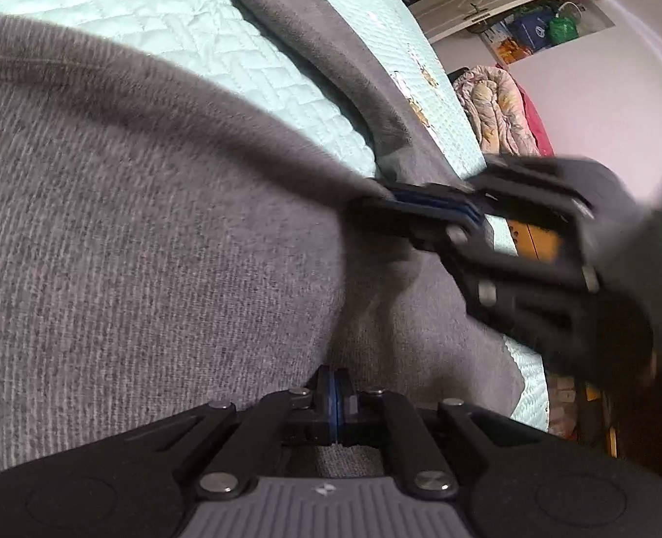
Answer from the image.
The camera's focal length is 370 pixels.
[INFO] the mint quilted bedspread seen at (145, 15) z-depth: 13cm
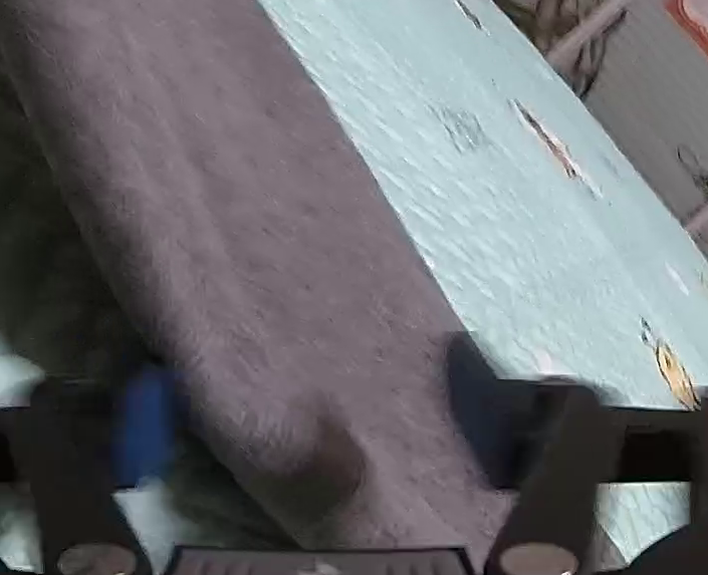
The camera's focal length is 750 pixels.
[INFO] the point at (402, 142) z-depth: 47cm
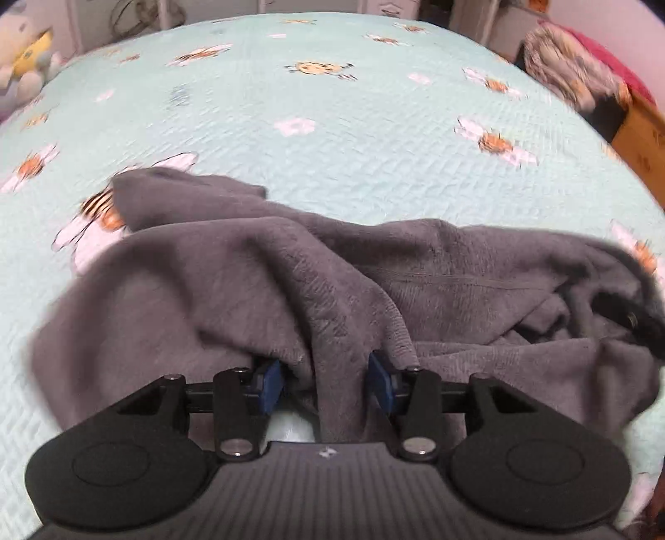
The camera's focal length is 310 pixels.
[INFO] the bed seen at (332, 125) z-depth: 37cm
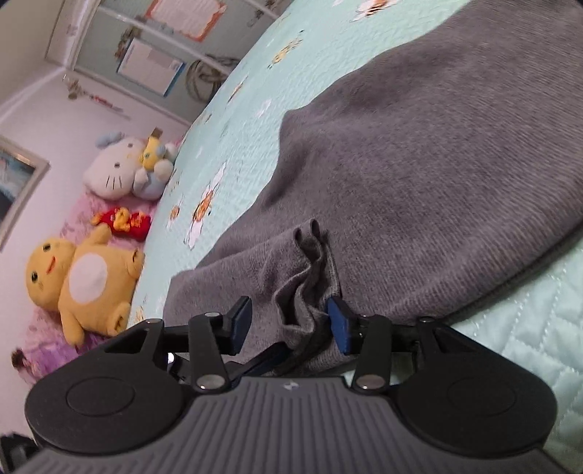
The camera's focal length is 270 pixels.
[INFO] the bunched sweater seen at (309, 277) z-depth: 14cm
